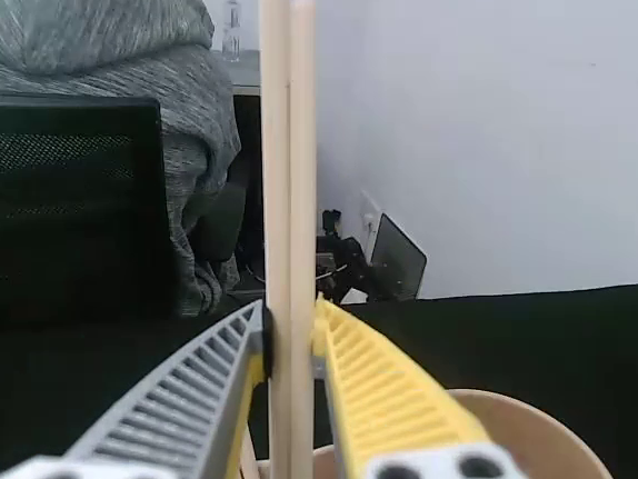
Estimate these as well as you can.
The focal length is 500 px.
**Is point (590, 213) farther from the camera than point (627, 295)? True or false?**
True

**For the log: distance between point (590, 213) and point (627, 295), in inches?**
7.7 inches

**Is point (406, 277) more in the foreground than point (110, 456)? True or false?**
False

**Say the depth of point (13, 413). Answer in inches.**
15.2 inches

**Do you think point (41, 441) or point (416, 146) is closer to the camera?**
Point (41, 441)

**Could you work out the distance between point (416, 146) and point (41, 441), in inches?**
40.8 inches

